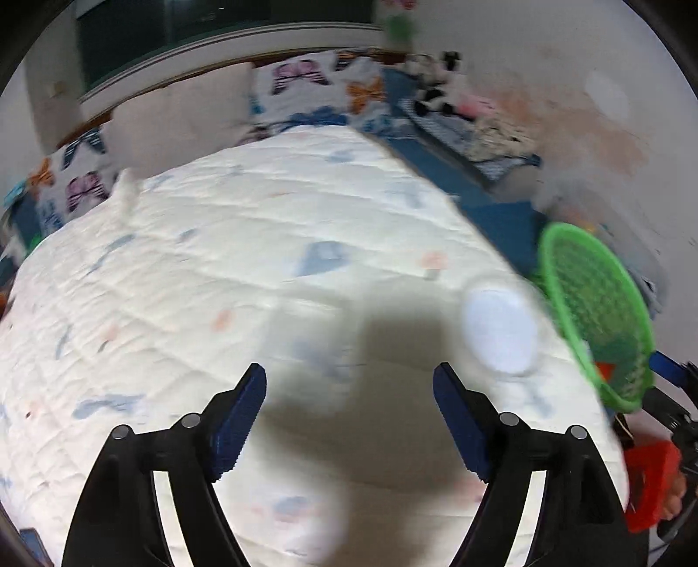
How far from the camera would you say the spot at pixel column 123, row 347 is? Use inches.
Somewhere near 6.7 in.
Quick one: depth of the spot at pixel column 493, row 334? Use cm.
It's 18.8 cm away.
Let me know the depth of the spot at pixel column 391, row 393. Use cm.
The spot at pixel column 391, row 393 sits about 16.5 cm away.
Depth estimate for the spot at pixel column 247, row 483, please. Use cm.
Looks like 12.6 cm.
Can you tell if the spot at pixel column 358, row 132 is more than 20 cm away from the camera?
yes
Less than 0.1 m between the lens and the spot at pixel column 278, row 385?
no
